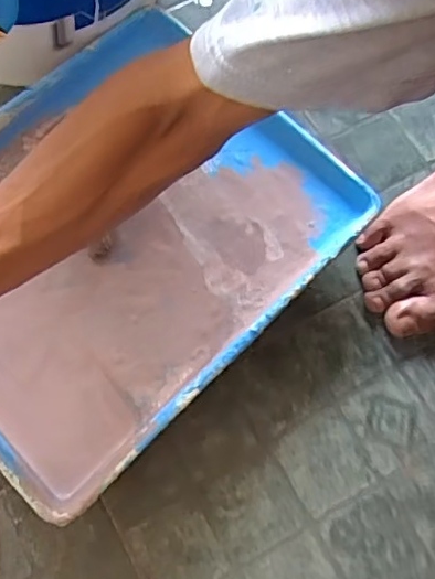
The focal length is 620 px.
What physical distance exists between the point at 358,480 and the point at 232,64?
37.5 centimetres

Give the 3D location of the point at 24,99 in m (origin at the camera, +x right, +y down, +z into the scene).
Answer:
(-0.161, -0.160, 0.490)

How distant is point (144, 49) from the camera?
21.74 inches

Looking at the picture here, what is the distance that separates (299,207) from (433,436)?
21.2 centimetres

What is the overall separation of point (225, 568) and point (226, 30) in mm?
397

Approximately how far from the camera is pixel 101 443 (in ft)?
1.599

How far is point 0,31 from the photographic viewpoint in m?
0.477

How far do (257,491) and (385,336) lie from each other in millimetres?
169

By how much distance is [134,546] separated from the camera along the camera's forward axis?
1.638ft

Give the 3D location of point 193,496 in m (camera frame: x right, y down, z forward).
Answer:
(-0.024, 0.161, 0.516)

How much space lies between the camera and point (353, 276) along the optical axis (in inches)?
22.99

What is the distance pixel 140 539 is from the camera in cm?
50.1

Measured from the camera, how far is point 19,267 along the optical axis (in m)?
0.358

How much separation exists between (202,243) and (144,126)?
209mm

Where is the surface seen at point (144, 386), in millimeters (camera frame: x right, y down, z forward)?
(-62, 76, 505)

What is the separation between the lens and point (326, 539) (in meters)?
0.530

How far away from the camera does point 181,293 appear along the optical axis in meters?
0.525

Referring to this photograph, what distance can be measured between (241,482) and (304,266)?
0.591 feet
